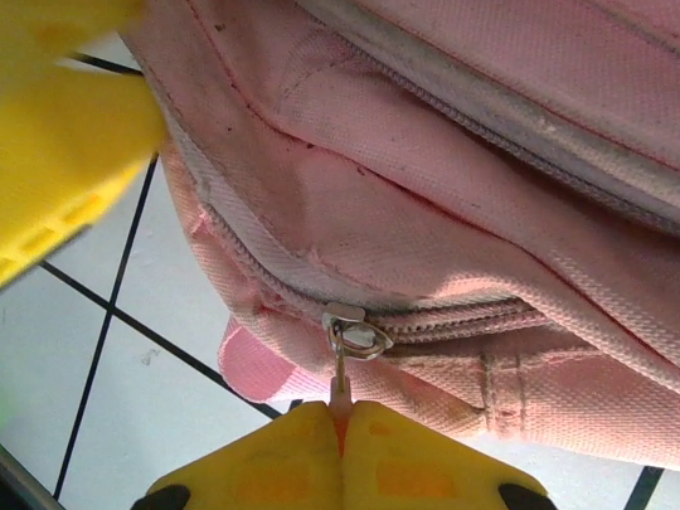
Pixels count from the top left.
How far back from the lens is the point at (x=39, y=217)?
About 10.2 cm
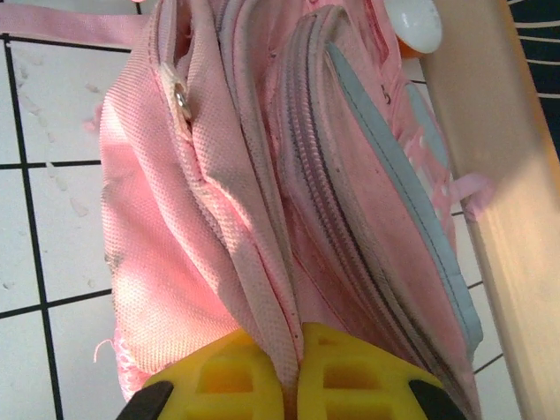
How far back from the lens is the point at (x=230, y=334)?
About 8.1 cm
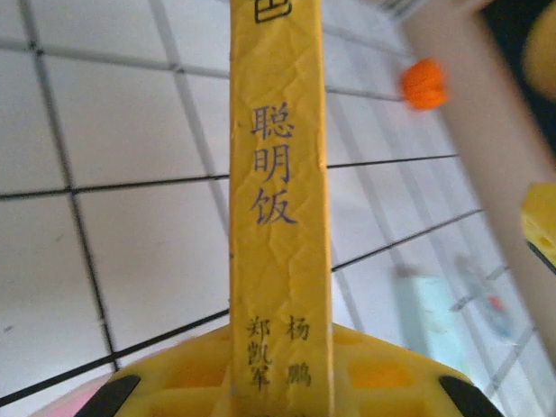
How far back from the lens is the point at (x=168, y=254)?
About 23.6 cm
